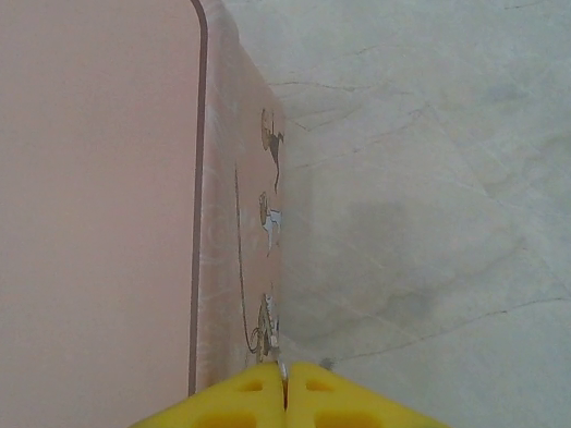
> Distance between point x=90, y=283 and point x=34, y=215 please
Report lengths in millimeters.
22 millimeters
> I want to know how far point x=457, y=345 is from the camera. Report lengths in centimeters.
15.6 centimeters
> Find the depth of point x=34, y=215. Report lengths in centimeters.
9.8 centimeters
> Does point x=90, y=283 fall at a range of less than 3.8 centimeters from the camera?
no
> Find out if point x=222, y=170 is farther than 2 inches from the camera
yes
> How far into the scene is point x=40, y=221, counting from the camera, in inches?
3.9 inches
